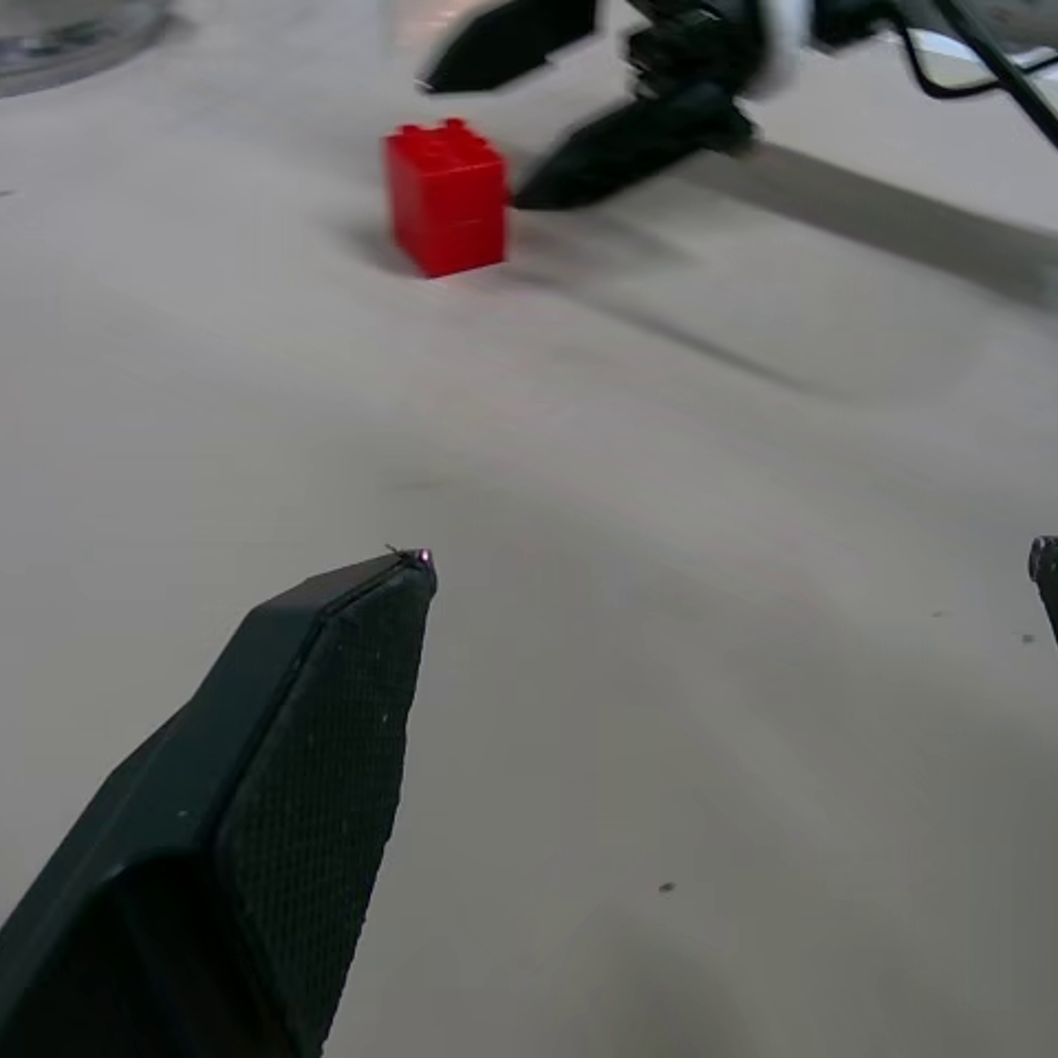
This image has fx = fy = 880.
Give your best guess for how wide the red cube seen at [446, 170] is. [cm] Number only. -> 4.0
